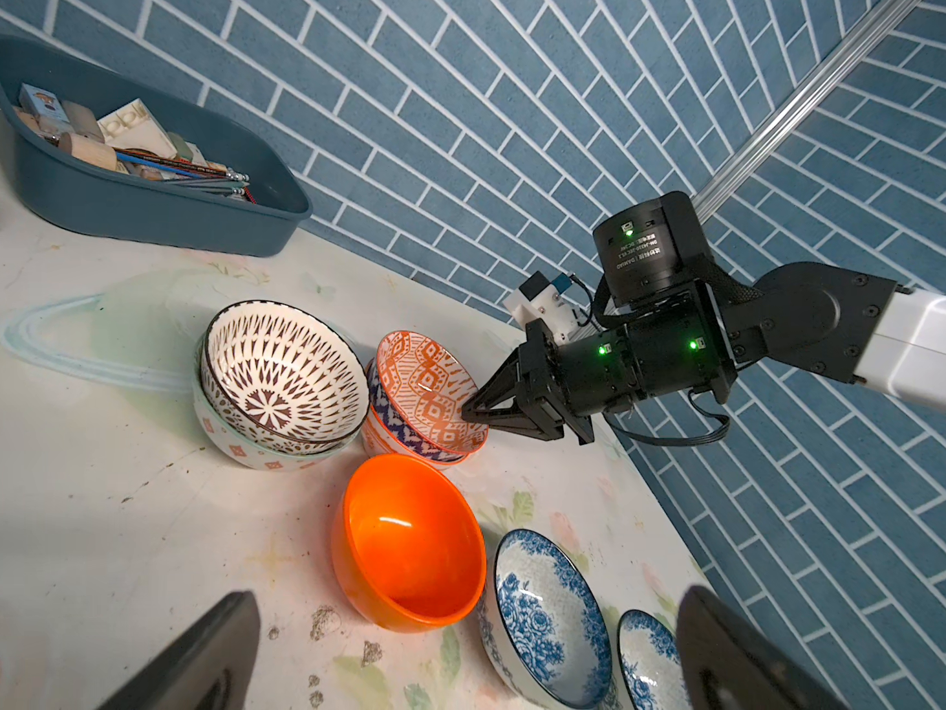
The distance from the fingertips to the plain orange bowl at 408,541 is 24.4 centimetres.
